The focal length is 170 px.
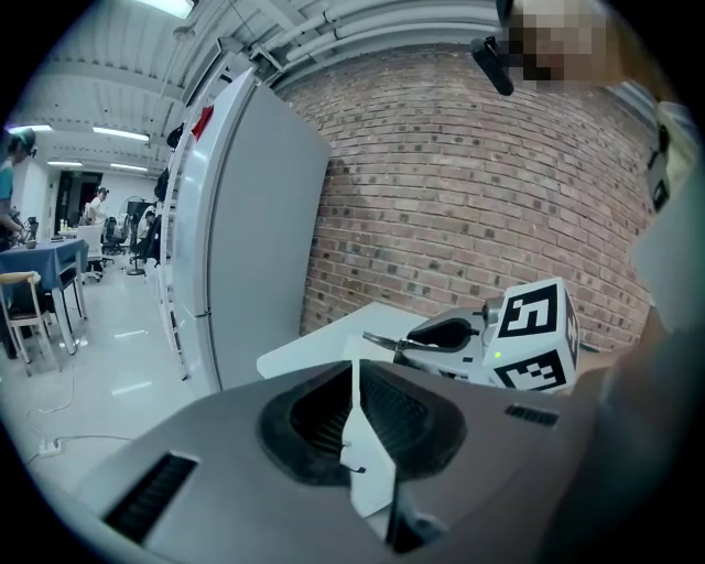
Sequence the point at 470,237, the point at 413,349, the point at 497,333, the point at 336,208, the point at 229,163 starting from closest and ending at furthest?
1. the point at 497,333
2. the point at 413,349
3. the point at 229,163
4. the point at 470,237
5. the point at 336,208

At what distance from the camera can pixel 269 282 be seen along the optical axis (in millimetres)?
657

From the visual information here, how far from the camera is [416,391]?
63 millimetres

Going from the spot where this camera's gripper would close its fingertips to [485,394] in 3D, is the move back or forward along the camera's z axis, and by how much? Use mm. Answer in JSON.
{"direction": "back", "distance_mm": 58}

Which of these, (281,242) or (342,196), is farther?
(342,196)

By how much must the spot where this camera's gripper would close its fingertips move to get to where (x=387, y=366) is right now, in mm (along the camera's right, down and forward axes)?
(13, -2, -17)

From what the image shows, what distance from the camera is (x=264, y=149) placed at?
1.481ft

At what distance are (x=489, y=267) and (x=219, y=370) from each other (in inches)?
44.82

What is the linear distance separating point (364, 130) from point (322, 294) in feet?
3.089

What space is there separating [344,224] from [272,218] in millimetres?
358

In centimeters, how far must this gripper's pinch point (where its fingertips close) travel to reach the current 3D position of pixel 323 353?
25.2

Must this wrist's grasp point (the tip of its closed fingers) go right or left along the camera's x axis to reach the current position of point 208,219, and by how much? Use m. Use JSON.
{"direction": "left", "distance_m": 0.432}

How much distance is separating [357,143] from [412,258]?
681mm

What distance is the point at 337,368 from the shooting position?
0.093 meters

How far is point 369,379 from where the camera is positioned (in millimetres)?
92

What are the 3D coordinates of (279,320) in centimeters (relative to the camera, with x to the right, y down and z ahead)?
(-35.7, 18.7, 76.0)

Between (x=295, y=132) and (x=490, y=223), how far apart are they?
0.864 m

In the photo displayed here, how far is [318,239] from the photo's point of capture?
35.35 inches

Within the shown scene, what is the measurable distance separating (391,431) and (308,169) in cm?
86.6

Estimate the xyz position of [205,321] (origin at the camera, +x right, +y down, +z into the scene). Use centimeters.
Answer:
(-48.8, 13.2, 43.9)

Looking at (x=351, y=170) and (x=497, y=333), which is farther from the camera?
(x=351, y=170)

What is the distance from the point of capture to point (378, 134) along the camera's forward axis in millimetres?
688

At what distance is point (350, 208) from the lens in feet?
2.616

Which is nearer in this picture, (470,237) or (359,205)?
(470,237)

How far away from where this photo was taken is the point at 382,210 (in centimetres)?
72.7

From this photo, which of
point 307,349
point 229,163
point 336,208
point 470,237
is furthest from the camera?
point 336,208

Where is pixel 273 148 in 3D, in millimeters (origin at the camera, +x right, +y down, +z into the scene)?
(-288, -487, 478)
